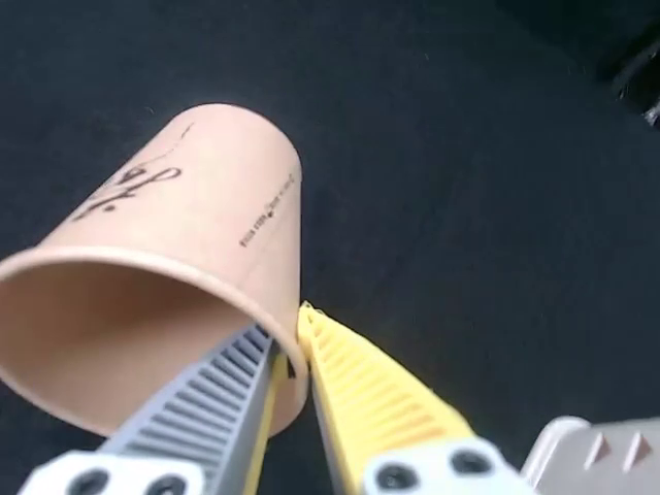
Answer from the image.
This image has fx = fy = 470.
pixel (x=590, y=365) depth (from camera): 210 mm
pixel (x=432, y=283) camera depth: 204 mm
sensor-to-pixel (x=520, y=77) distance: 279 mm
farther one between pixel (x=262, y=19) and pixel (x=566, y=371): pixel (x=262, y=19)
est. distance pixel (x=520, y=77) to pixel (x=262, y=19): 154 mm
